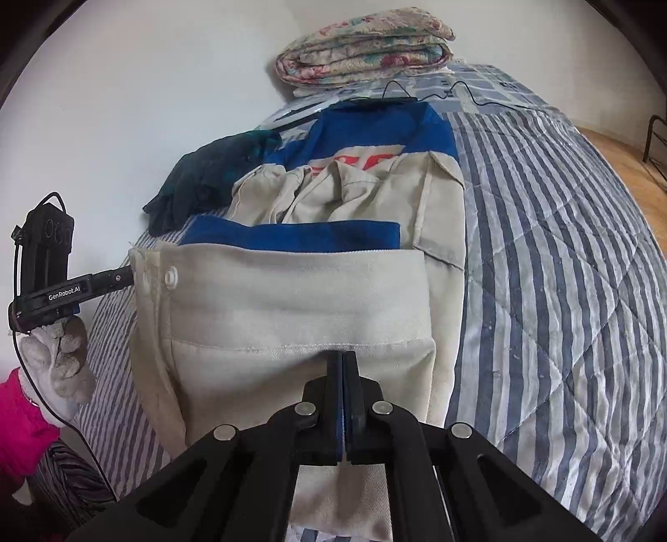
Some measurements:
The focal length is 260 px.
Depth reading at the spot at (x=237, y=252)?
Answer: 11.9cm
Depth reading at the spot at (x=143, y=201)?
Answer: 51.2cm
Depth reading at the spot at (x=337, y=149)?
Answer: 35.9cm
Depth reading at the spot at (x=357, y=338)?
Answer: 12.0cm
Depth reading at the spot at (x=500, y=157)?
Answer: 25.4cm
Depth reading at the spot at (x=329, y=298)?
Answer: 12.0cm
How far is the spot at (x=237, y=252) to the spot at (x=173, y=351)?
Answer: 7.1cm
